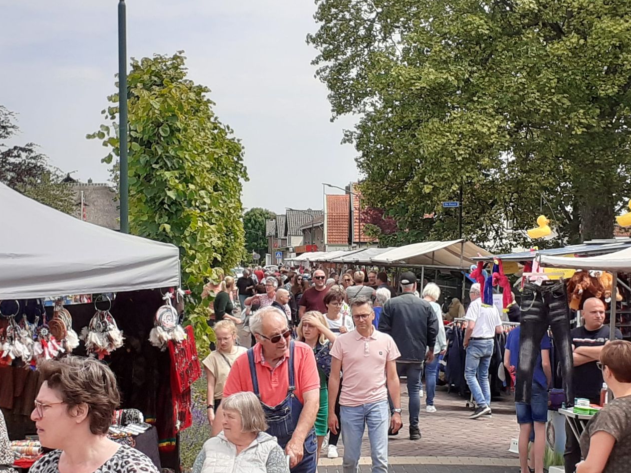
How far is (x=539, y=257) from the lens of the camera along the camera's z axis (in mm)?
7644

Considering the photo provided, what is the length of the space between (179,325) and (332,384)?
53.2 inches

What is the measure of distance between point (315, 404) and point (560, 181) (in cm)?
2180

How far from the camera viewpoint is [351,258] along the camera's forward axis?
89.6 ft

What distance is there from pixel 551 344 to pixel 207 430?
153 inches

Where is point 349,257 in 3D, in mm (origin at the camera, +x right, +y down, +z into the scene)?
(1130, 688, 29046)

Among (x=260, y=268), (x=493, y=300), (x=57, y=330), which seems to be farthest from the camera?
(x=260, y=268)

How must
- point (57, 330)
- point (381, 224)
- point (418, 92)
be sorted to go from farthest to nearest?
point (381, 224)
point (418, 92)
point (57, 330)

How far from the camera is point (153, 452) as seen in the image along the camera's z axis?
18.9ft

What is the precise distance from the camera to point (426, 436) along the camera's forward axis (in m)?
11.0

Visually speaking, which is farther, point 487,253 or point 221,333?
point 487,253

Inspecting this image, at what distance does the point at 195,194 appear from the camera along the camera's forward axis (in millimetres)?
10368

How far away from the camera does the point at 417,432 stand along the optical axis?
35.3 ft

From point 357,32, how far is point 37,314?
27.1 metres

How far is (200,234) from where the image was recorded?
10539 mm

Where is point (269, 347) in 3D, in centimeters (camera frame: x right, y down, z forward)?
(-28, 67, 534)

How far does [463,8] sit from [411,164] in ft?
16.1

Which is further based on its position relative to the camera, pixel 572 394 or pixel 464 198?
pixel 464 198

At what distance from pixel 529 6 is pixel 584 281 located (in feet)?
49.5

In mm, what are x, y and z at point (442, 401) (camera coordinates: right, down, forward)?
(2036, 2661, 14207)

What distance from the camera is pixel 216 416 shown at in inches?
227

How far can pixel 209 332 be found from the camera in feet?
37.7
